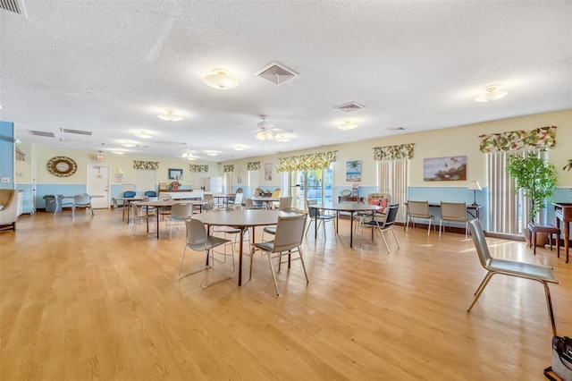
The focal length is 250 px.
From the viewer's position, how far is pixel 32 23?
2172 mm

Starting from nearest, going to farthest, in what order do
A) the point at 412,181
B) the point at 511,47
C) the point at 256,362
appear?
the point at 256,362 → the point at 511,47 → the point at 412,181

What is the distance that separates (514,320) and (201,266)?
3.33 meters

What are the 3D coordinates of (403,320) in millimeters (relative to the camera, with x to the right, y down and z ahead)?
(989, 1094, 2082)

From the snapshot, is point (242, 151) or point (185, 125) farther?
point (242, 151)

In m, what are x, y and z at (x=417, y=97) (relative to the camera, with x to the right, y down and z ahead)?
(2.08, -1.47, 3.90)

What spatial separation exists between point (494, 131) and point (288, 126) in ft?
14.7

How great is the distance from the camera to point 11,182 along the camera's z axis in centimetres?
583

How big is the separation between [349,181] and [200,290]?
642 centimetres

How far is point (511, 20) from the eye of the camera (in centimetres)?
211

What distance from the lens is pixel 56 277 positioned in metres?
2.95

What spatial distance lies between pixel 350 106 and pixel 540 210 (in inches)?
166

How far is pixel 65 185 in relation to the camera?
32.8ft

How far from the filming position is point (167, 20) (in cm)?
213

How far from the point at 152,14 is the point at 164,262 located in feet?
9.75

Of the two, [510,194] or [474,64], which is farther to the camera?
[510,194]

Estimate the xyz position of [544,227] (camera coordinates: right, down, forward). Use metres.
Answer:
(4.33, 0.62, 4.14)

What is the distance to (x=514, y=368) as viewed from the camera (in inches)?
60.7

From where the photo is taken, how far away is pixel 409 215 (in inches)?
247

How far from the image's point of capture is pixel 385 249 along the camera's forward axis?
171 inches

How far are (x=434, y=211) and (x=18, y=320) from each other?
7261 mm

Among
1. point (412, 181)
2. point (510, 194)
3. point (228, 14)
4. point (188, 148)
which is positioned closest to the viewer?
point (228, 14)

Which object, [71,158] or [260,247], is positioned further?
[71,158]
